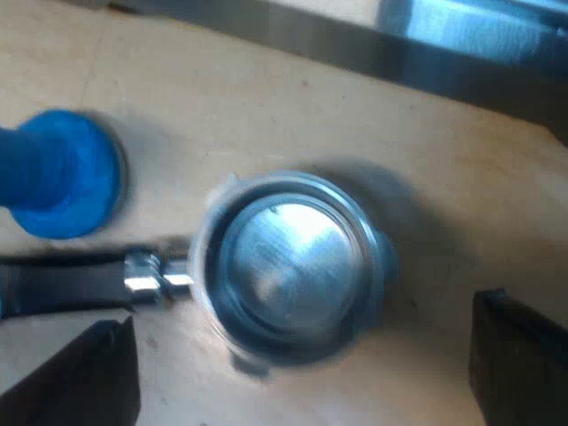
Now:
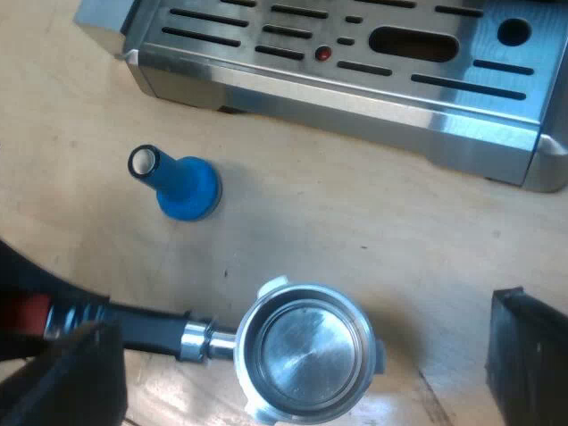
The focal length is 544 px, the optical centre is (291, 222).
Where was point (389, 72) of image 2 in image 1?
out of view
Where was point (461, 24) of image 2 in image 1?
out of view
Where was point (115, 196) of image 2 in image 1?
out of view
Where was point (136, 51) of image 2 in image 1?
out of view
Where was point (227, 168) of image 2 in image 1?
[133, 130]
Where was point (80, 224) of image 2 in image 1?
out of view
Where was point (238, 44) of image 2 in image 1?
out of view
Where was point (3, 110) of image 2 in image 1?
out of view
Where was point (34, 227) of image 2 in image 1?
out of view
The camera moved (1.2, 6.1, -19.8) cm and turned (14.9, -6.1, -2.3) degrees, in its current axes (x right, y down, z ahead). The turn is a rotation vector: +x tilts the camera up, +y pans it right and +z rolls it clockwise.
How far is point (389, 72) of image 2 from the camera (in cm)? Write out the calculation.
In image 1: out of view, so can't triangulate
Depth ≈ 34.4 cm
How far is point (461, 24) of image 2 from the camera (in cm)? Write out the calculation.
In image 1: out of view, so can't triangulate
Depth ≈ 33.4 cm
